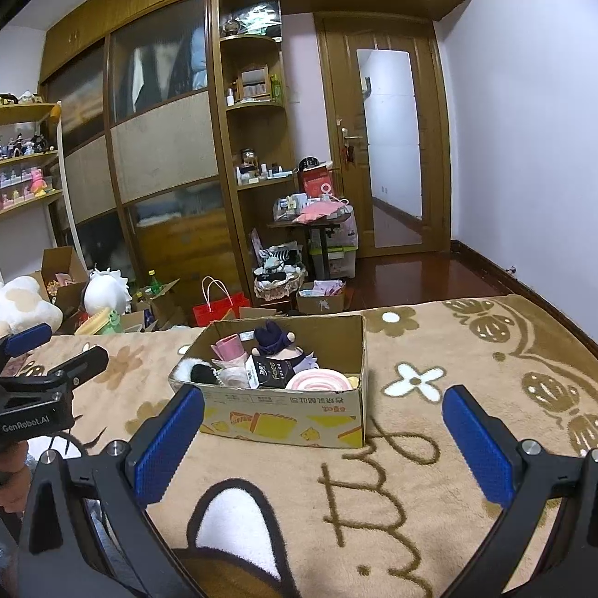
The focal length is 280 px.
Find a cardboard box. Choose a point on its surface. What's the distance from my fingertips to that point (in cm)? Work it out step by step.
Where the fingertips would meet: at (326, 383), depth ≈ 12.9 cm
Cardboard box: at (333, 304), depth ≈ 143.3 cm
Ahead = object depth − fingertip depth = 143.3 − 12.9 = 130.4 cm
Right of the fingertips ≈ 4.8 cm
Down from the fingertips ≈ -4.3 cm
Distance = √(ahead² + right² + down²) = √(130.4² + 4.8² + (-4.3)²) = 130.6 cm
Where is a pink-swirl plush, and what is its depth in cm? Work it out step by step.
Location: (318, 378)
Opposite edges: (290, 379), (347, 379)
Size in the image = 347 − 290 = 57 px
Actual size ≈ 6.6 cm
Distance from the camera = focal length × actual size / size in the image = 280 × 6.6 / 57 = 32.4 cm
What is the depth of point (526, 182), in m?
1.14
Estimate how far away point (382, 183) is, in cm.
196.5
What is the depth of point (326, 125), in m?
1.68
